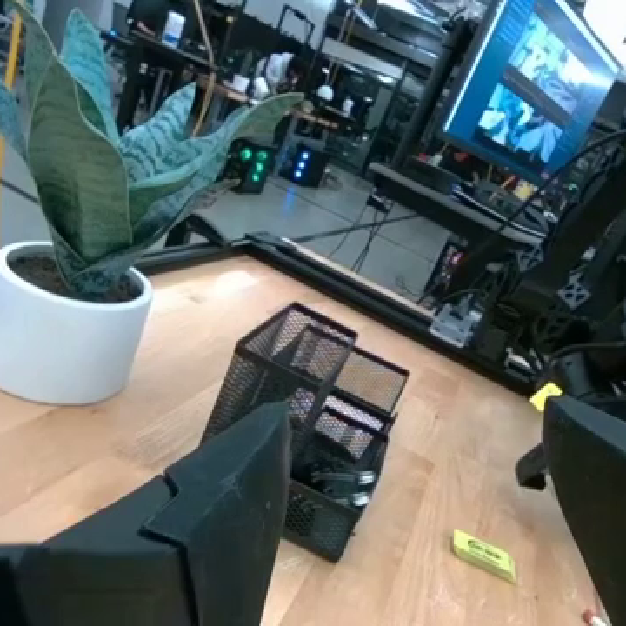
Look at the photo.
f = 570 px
Prompt: Which side of the photo is the pot at [63, 322] not on, left or right?
Response: Right.

Prompt: Imagine arms parked at each side of the frame. Which arm, left or right, would need to stretch less to reach the pot at [63, 322]?
Response: Left.

